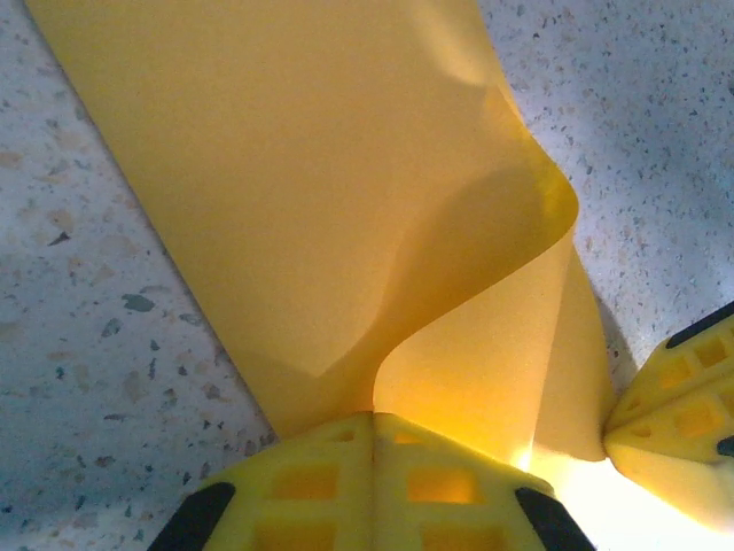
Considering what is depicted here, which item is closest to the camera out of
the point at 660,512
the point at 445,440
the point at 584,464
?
the point at 445,440

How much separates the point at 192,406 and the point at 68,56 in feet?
0.212

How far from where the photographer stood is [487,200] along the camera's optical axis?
0.372ft

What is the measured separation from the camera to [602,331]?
5.48 inches

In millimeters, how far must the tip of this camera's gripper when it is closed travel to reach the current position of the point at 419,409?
14

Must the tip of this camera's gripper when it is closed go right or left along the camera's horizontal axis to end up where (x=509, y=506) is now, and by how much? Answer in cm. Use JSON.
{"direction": "right", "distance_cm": 1.8}

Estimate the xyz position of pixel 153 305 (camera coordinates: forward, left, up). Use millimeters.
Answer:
(80, 39, -6)

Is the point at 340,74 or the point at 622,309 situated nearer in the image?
the point at 340,74

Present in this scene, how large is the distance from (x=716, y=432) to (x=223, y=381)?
12.0 cm

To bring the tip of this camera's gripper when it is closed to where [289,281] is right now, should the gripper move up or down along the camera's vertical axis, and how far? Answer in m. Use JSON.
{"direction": "up", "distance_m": 0.033}

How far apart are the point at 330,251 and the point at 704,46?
174 millimetres

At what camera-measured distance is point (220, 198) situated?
0.084 meters

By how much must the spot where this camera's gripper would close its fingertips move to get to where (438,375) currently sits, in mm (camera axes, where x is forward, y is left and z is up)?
(11, -15, 11)

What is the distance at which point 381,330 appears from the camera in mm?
99

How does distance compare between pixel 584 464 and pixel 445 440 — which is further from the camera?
pixel 584 464

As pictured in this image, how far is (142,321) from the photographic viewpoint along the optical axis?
0.080m

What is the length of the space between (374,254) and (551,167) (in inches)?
2.43

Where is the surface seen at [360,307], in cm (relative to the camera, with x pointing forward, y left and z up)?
(9.7, 0.1, -0.7)

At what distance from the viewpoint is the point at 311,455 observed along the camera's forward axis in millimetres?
72

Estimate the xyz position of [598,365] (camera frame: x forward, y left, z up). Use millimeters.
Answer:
(137, -71, -28)

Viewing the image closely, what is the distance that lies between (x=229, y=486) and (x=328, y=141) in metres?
0.066

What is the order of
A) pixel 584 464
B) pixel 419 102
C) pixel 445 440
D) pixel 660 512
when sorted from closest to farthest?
pixel 445 440, pixel 419 102, pixel 584 464, pixel 660 512

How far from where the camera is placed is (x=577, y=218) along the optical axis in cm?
12.7

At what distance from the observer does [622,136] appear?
0.144m

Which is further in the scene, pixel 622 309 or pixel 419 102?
pixel 622 309

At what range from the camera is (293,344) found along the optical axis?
9.0cm
